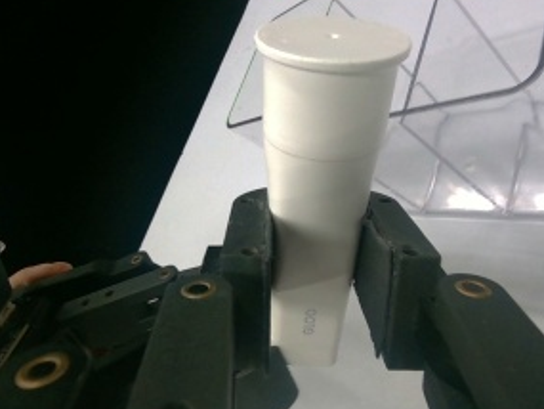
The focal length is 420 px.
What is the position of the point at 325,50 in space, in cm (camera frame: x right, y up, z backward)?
(0.9, 2.5, -6.7)

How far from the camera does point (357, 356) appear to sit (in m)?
0.21

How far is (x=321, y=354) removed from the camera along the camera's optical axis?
0.12 metres

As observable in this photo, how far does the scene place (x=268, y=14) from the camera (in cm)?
49.4

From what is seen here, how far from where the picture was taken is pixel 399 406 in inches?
7.18

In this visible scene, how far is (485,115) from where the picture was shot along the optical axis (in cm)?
11.2

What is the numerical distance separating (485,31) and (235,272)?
0.14 meters

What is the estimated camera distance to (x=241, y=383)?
0.11 meters

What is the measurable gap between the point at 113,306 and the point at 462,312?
132mm

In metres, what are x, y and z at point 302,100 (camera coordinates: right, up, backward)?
(0.005, 0.018, -0.070)

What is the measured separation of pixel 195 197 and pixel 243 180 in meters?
0.09

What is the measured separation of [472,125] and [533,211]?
0.07 metres

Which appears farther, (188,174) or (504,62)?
(188,174)

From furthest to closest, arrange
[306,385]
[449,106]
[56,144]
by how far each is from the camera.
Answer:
[56,144]
[306,385]
[449,106]

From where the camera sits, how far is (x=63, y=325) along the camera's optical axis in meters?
0.16

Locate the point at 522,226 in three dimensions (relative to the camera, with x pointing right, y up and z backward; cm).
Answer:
(10.5, -0.9, -17.2)

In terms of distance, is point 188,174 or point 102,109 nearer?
point 188,174

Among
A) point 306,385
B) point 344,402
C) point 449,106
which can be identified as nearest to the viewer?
point 449,106

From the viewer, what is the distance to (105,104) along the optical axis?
92.9cm

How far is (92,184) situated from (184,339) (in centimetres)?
95.6

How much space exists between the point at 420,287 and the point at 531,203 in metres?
0.11

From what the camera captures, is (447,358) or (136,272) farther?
(136,272)

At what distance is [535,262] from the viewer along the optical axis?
163mm
